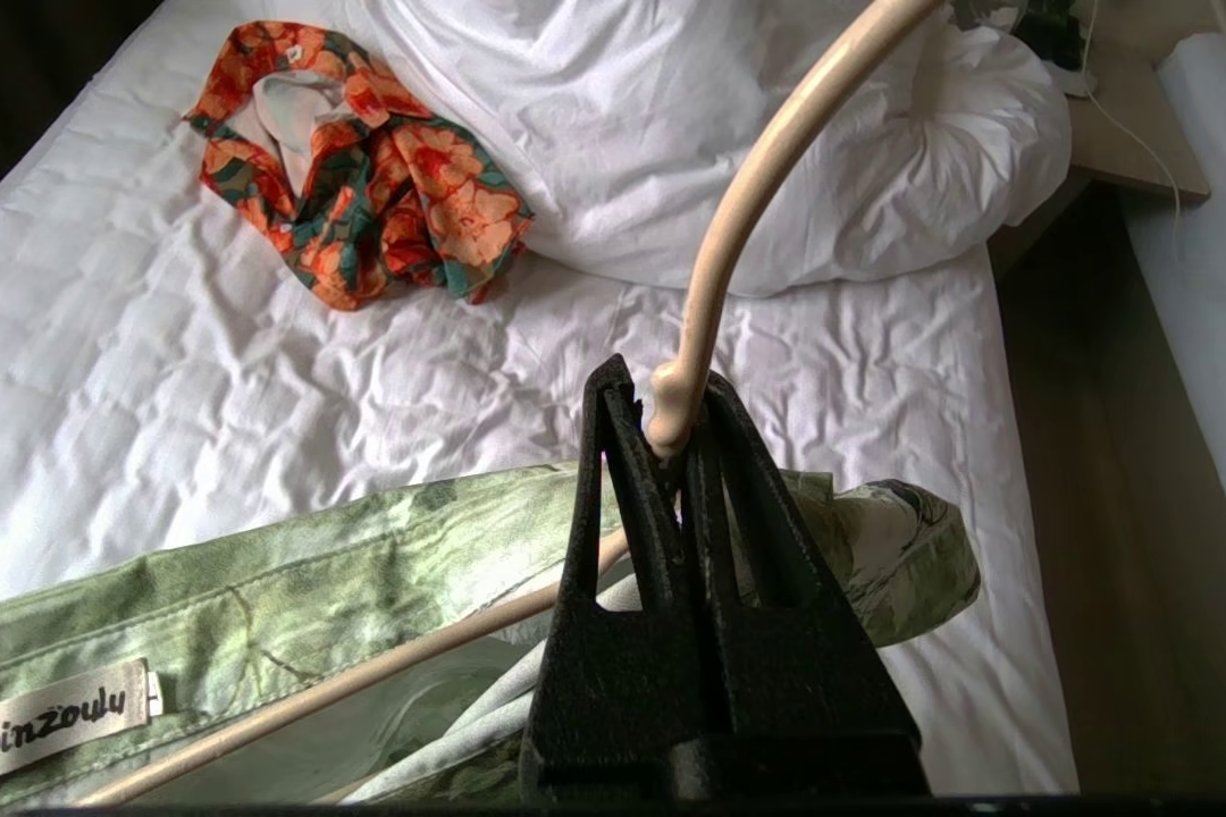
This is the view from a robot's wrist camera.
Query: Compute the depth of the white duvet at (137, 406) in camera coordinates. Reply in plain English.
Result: The camera is 0.681 m from the white duvet at (137, 406).
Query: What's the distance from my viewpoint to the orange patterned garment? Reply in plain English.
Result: The orange patterned garment sits about 0.742 m away.
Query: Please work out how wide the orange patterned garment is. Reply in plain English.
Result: Approximately 0.224 m.
